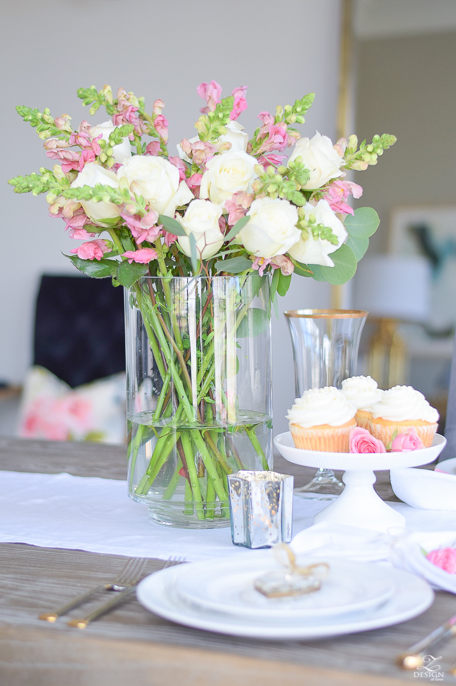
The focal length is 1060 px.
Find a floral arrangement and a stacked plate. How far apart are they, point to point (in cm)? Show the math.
Floral arrangement: at (201, 245), depth ≈ 117.6 cm
Stacked plate: at (283, 616), depth ≈ 92.7 cm
Gap in the image plane ≈ 35.7 cm
Depth gap = 117.6 − 92.7 = 24.9 cm
Distance = √(gap in the image plane² + depth gap²) = √(35.7² + 24.9²) = 43.5 cm
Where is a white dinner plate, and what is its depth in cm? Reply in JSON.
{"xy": [290, 626], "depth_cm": 91.7}
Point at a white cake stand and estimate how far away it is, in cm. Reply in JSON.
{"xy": [359, 481], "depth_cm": 120.7}
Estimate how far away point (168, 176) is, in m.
1.168
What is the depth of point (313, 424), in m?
1.190
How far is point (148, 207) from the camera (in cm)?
117.3
